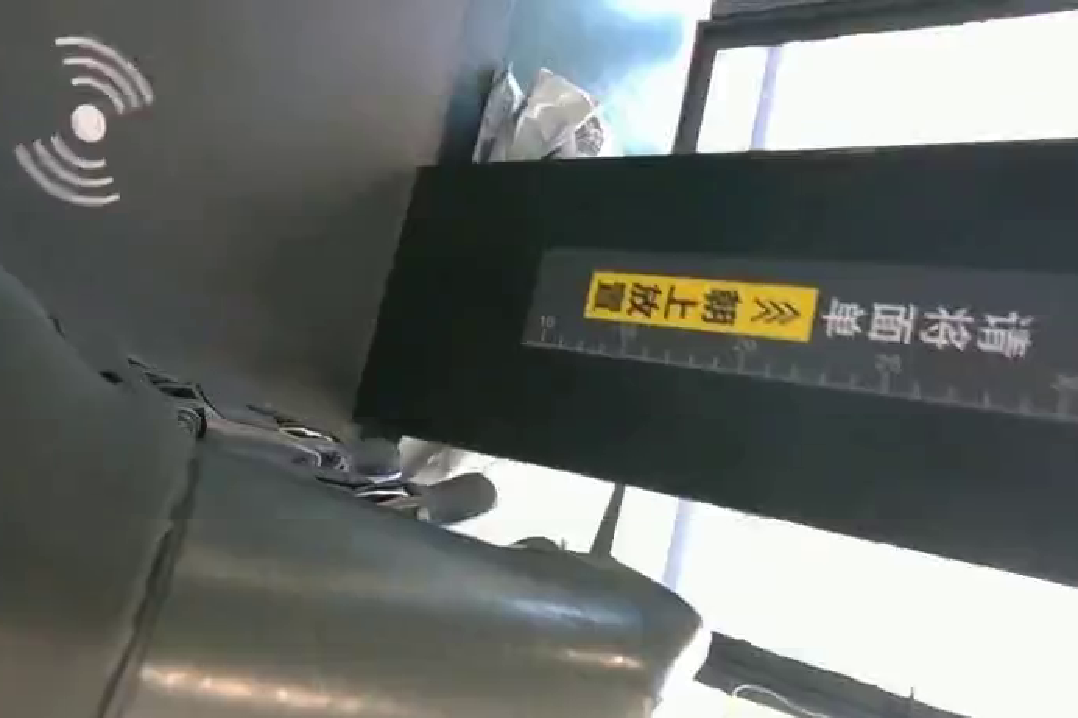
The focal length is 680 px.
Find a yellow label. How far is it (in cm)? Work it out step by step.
Location: (759, 310)
Endpoints: (588, 292), (816, 315)
Size in the image = sqrt((816 - 588)^2 + (315 - 292)^2) = 229 px
True size: about 9.4 cm
Depth = focal length * true size / size in the image = 680 * 9.4 / 229 = 27.9 cm
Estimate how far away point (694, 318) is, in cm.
27.2
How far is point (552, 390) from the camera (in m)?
0.302
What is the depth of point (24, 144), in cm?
21.4
